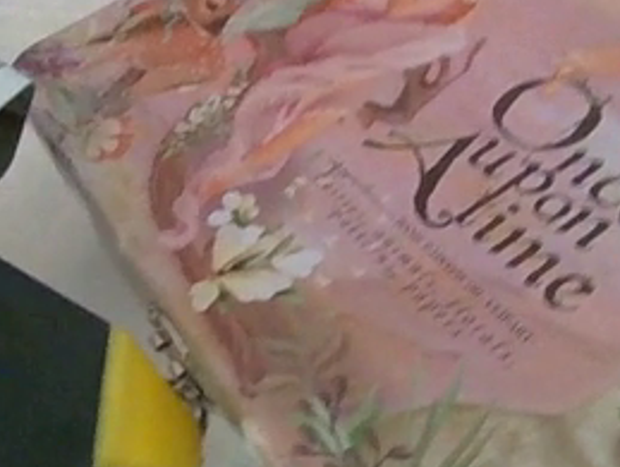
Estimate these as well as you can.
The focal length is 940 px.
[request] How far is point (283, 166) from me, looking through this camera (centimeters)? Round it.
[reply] 25
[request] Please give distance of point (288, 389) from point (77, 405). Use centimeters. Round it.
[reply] 5
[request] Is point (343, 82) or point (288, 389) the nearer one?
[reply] point (288, 389)
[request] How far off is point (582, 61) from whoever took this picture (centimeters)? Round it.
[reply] 26
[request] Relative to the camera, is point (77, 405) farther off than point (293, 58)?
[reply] No.
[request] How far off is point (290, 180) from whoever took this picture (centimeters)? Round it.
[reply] 25
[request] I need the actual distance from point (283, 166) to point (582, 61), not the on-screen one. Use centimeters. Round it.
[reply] 9
